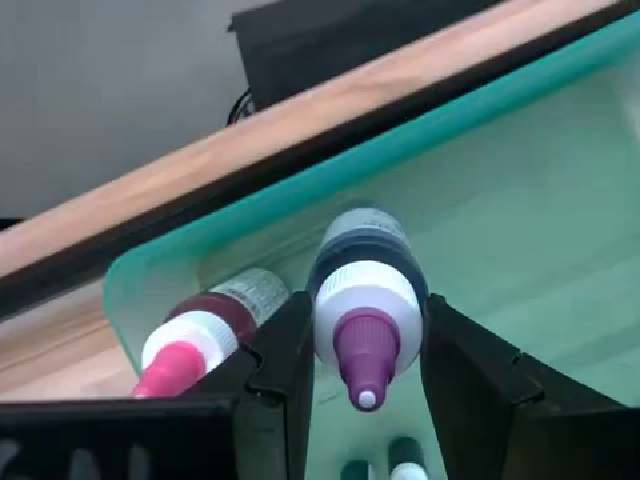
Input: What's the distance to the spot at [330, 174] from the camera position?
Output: 18.7 cm
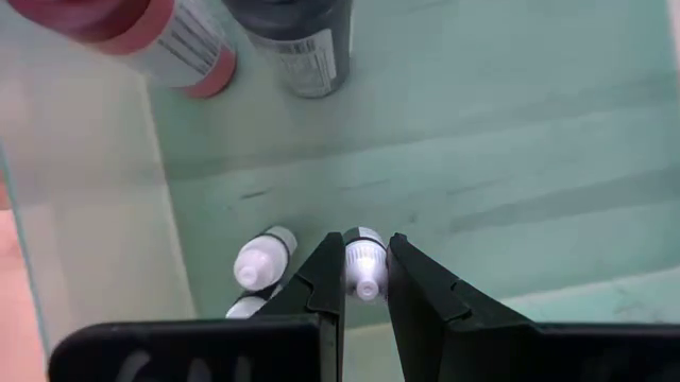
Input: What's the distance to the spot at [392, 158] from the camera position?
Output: 15.5 cm
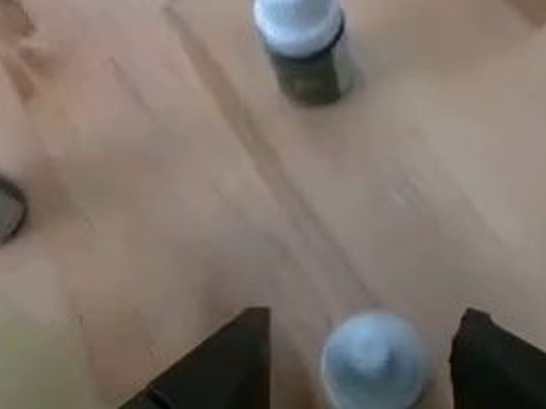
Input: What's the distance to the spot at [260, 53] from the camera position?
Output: 17.0 cm
